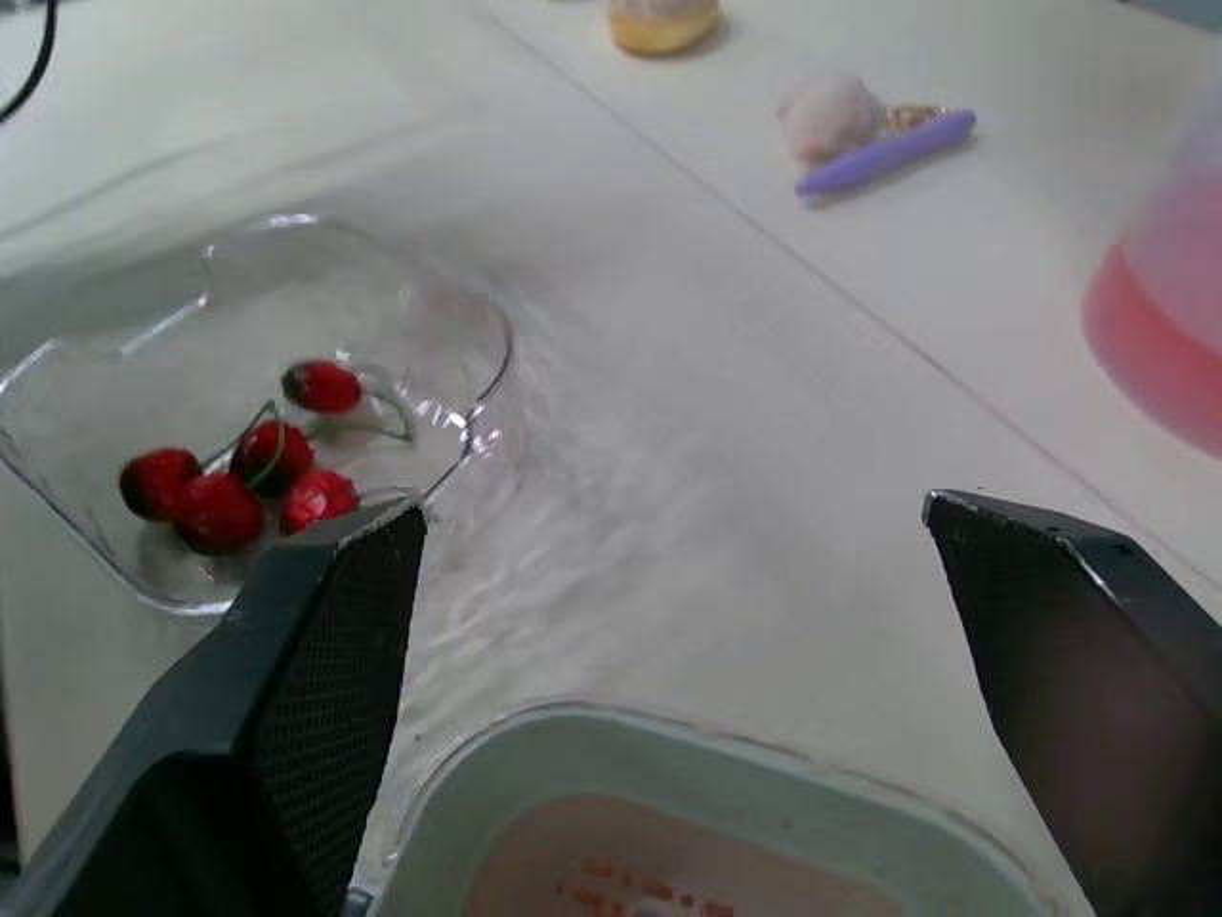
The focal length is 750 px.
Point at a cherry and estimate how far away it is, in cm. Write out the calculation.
Position in the image: (155, 476)
Opposite edges: (134, 511), (178, 448)
Size in pixels = sqrt((178 - 134)^2 + (511 - 448)^2) = 77 px
True size ≈ 2.9 cm
Distance from the camera = focal length * true size / size in pixels = 750 * 2.9 / 77 = 28.2 cm
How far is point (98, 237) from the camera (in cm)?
42.6
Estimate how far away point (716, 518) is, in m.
0.29
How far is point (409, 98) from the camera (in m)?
0.50
